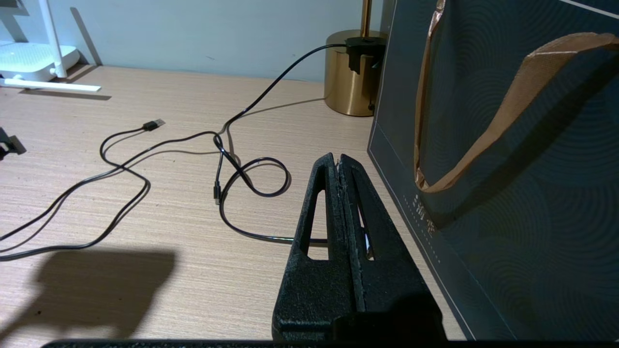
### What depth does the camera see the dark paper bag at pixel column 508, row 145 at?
Close to 0.202 meters.

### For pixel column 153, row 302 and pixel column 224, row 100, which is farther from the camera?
Pixel column 224, row 100, I'd say.

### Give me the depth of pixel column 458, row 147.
Somewhere near 0.246 meters.

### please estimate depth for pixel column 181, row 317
Depth: 0.284 meters.

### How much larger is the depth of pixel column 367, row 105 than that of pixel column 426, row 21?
It's 0.263 meters deeper.

